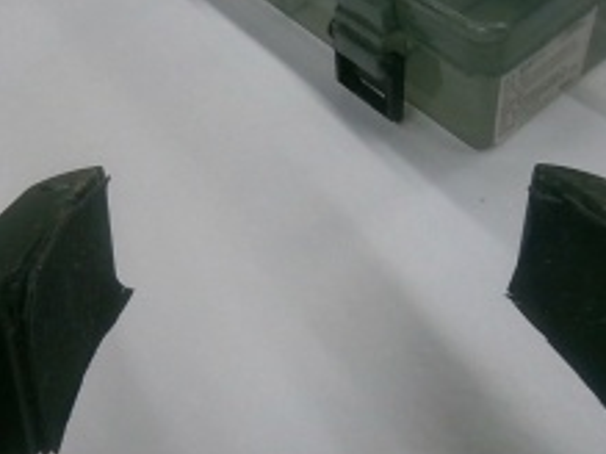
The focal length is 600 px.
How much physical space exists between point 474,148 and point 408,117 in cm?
2.3

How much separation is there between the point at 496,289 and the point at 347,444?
0.052m

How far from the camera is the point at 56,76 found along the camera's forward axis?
23.2 cm

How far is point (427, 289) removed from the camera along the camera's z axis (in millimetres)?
153

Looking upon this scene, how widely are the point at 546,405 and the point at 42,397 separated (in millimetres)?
105

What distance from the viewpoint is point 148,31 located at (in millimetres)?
235

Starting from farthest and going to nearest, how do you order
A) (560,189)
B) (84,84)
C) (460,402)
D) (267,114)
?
(84,84) > (267,114) > (460,402) > (560,189)

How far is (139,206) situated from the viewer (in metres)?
0.187

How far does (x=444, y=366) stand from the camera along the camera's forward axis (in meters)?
0.141

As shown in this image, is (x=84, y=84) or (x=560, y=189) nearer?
(x=560, y=189)

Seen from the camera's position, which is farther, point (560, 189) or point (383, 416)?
point (383, 416)

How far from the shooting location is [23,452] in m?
0.072

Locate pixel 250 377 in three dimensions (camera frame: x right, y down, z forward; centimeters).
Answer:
(-1.3, 3.7, 14.9)

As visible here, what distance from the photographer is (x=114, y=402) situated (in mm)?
153

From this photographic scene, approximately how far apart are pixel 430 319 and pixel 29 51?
200 millimetres

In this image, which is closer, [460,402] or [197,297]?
[460,402]

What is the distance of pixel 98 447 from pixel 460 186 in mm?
116

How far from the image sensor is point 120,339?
0.162 metres

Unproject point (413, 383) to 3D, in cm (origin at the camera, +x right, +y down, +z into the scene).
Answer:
(2.5, 3.6, 14.1)

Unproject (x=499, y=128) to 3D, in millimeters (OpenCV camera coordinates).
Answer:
(53, -27, 166)

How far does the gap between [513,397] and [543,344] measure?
15 mm

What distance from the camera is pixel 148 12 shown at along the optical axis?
0.242 meters

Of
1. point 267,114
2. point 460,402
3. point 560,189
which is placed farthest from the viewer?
point 267,114
